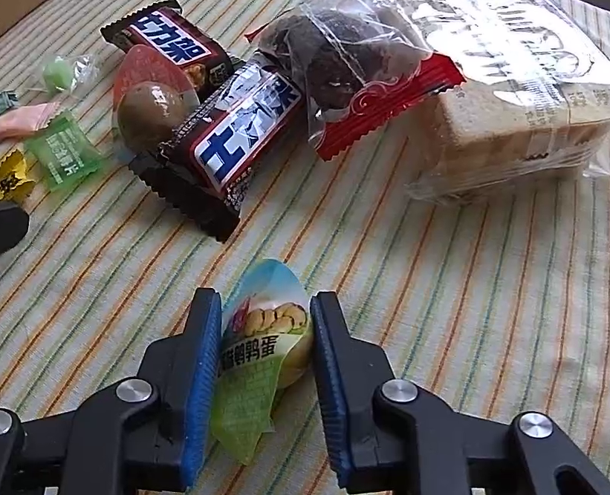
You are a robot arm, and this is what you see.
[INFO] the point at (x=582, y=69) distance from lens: 133 mm.
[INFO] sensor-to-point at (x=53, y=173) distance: 154 mm.
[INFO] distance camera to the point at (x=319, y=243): 146 mm.
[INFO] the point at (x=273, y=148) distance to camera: 168 mm.
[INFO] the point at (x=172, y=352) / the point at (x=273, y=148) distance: 97 mm.
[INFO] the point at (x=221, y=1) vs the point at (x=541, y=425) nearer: The point at (x=541, y=425).
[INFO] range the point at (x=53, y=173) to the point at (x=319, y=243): 103 mm.
